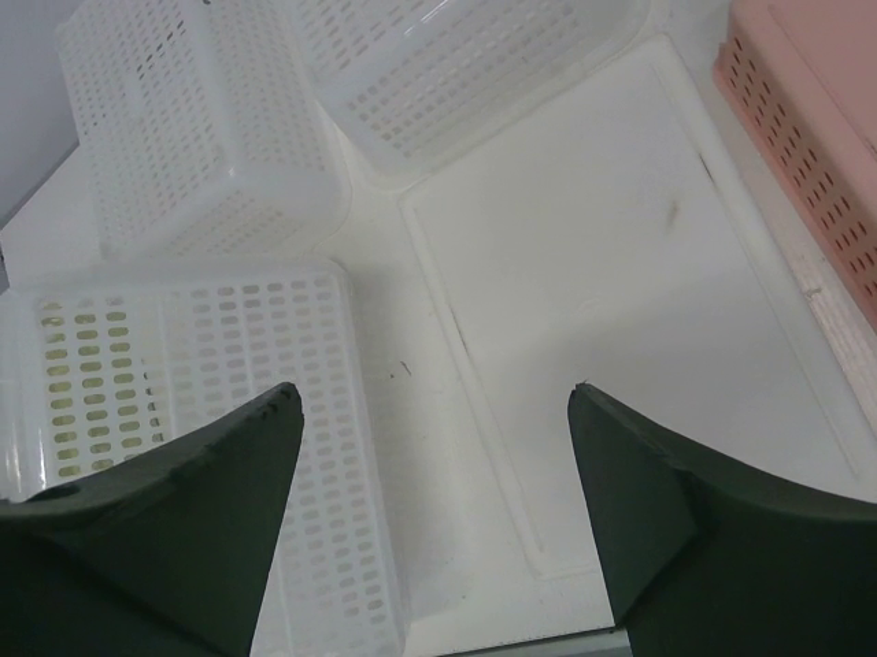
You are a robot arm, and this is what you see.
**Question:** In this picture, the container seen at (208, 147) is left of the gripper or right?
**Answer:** left

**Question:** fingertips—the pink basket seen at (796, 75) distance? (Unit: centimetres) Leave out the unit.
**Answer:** 25.0

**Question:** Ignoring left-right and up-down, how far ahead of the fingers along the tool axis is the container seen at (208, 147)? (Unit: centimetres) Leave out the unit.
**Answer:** 30.8

